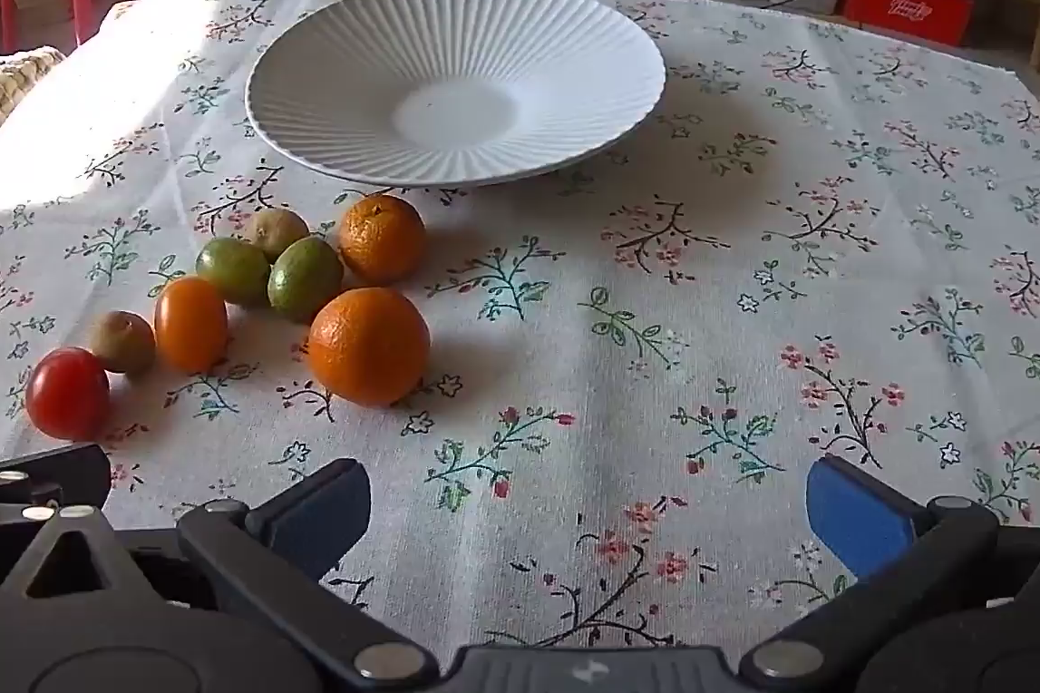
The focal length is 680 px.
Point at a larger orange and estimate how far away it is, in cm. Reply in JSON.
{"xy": [368, 342], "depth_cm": 21.3}
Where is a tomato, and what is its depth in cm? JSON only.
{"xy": [66, 395], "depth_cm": 19.3}
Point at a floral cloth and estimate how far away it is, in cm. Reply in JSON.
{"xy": [847, 244], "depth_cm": 30.9}
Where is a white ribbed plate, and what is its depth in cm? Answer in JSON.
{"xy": [439, 81], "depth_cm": 36.1}
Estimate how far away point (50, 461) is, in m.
0.11
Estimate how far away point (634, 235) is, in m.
0.29
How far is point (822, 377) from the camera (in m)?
0.26
